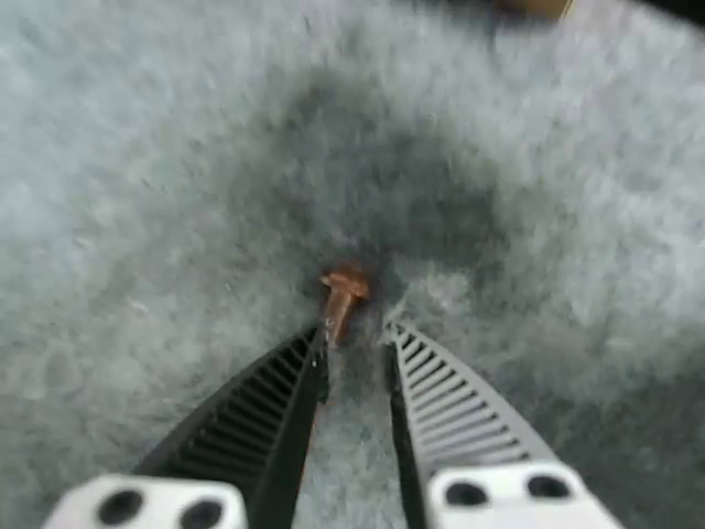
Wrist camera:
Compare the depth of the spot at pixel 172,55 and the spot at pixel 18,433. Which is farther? The spot at pixel 172,55 is further.
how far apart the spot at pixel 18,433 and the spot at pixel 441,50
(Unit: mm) Straight line: 212 millimeters.
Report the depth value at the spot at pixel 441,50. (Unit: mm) About 195 millimeters.
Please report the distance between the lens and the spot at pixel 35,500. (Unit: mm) I'd say 172 millimeters.
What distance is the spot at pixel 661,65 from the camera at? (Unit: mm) Around 183 millimeters.
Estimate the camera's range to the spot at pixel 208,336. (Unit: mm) Estimated at 178 millimeters.
